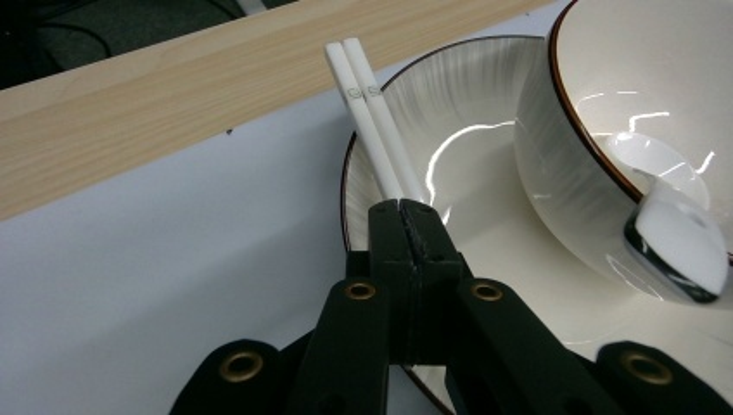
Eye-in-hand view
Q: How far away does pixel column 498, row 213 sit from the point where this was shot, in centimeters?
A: 16.1
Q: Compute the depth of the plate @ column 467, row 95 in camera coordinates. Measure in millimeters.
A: 179
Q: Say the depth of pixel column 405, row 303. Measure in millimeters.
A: 79
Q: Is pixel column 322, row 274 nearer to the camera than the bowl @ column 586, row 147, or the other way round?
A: bowl @ column 586, row 147
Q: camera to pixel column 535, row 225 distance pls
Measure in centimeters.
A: 16.1
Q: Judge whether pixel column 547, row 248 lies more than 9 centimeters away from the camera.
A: yes
